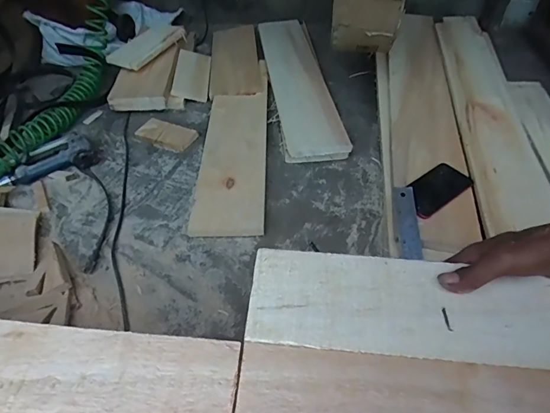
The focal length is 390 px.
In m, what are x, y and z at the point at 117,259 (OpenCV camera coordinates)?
(-0.299, 0.100, 0.747)

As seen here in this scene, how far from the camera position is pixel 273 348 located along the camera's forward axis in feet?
1.169

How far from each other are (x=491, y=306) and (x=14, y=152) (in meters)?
0.962

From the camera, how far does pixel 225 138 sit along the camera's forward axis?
93.2 centimetres

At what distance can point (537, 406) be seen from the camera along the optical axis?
1.086ft

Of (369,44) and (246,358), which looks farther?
(369,44)

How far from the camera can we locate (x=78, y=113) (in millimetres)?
1005

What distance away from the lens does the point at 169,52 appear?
112.8cm

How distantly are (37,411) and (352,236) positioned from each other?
58.3 cm

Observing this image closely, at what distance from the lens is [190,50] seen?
1173 mm

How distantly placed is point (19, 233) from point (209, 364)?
0.567 metres

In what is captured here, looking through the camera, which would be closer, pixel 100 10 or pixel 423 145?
pixel 423 145

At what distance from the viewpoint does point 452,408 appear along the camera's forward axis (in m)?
0.327

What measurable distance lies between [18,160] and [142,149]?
26.7 cm

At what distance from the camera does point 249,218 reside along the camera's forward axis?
778 mm

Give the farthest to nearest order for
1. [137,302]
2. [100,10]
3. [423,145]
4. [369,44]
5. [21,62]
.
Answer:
[21,62] → [100,10] → [369,44] → [423,145] → [137,302]

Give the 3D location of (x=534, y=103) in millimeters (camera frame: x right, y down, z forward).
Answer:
(625, -247, 948)

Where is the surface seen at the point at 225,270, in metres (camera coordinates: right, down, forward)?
(-0.091, 0.117, 0.725)

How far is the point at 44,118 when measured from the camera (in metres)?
0.945

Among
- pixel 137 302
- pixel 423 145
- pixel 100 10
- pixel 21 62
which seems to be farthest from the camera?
pixel 21 62

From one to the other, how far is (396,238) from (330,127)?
34.9 cm

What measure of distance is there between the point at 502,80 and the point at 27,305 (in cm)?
116.6
